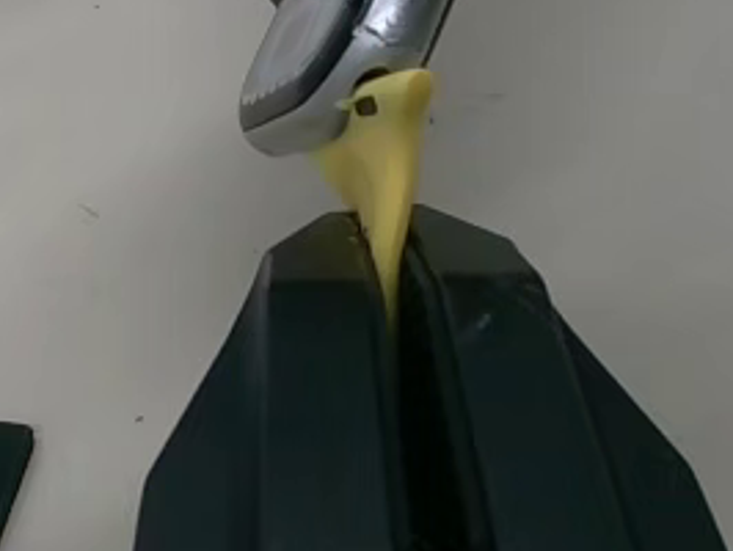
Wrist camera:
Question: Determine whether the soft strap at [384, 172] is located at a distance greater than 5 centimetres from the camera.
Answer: yes

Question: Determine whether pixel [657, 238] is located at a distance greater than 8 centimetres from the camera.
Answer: yes

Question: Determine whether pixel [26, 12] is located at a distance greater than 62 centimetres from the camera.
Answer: no

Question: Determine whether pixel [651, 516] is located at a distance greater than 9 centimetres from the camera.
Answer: no

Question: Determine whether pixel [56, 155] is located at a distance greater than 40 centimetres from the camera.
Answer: no

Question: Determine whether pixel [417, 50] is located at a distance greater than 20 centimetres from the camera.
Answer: no

